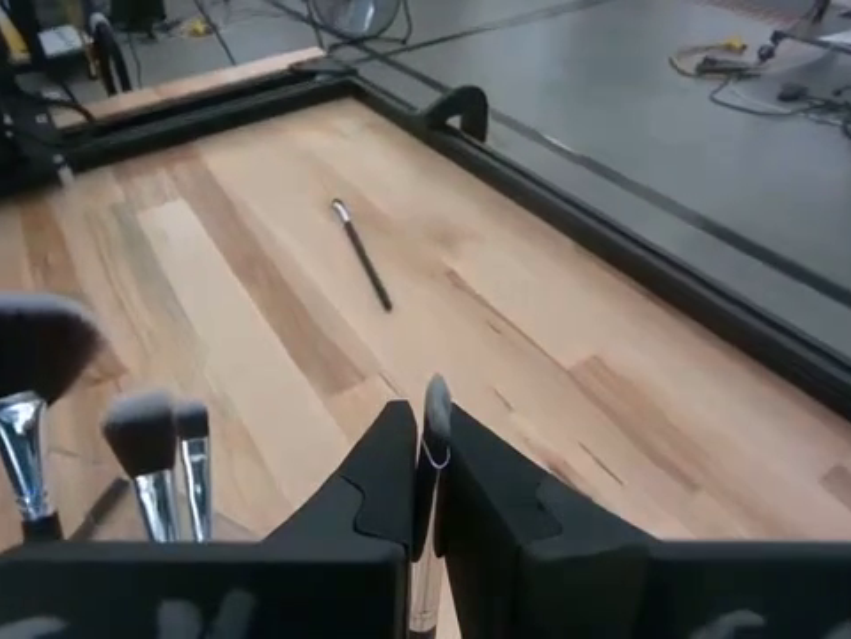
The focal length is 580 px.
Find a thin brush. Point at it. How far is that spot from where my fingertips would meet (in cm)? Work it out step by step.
Where the fingertips would meet: pixel (423, 420), depth ~ 10.9 cm
Thin brush: pixel (139, 426), depth ~ 18.4 cm
Ahead = object depth - fingertip depth = 18.4 - 10.9 = 7.5 cm
Right of the fingertips ~ -8.4 cm
Down from the fingertips ~ 1.5 cm
Straight-line distance = sqrt(ahead**2 + right**2 + down**2) = sqrt(7.5**2 + (-8.4)**2 + 1.5**2) = 11.4 cm
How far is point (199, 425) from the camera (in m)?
0.187
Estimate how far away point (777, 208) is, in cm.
192.4
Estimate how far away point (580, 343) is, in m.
0.346
